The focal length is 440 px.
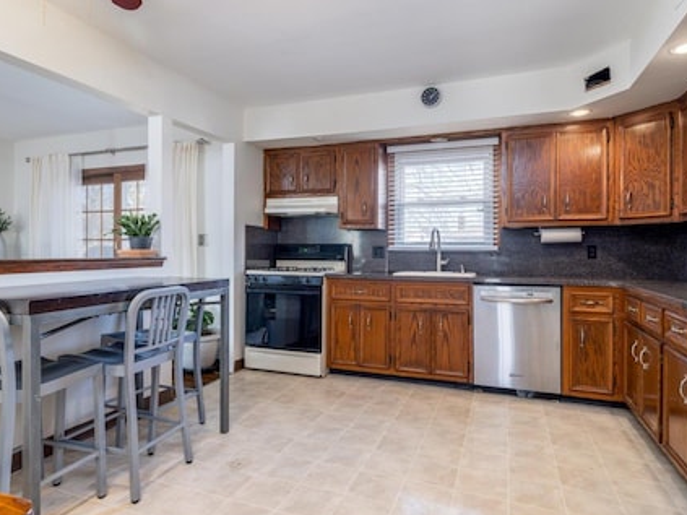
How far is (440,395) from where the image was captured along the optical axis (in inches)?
137

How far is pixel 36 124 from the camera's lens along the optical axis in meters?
4.70

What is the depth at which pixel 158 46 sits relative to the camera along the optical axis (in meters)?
2.89

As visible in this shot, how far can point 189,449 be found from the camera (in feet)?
7.62

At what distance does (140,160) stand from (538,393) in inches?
182

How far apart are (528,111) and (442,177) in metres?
0.96

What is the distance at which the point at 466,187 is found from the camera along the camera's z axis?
159 inches

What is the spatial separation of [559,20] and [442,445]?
258 centimetres

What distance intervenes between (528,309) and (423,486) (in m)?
1.75

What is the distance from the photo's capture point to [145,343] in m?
2.32

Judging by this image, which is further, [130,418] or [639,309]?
[639,309]

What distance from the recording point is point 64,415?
233cm

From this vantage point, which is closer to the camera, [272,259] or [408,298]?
[408,298]

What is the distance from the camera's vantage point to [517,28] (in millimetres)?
2715

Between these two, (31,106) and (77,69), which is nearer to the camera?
(77,69)

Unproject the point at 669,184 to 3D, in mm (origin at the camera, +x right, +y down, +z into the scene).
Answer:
(2257, -506, 3116)

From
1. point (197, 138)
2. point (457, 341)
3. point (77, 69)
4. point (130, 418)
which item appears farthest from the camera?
point (197, 138)

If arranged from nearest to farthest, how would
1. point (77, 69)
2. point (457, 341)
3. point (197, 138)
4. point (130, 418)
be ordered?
point (130, 418), point (77, 69), point (457, 341), point (197, 138)

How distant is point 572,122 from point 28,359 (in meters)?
3.82

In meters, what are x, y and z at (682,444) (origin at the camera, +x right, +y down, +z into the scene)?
(1.57, 0.86, 2.08)

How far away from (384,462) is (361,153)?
2713 mm

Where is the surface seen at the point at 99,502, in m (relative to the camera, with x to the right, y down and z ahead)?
(-1.10, 1.11, 1.97)

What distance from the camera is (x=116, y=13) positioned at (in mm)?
2485
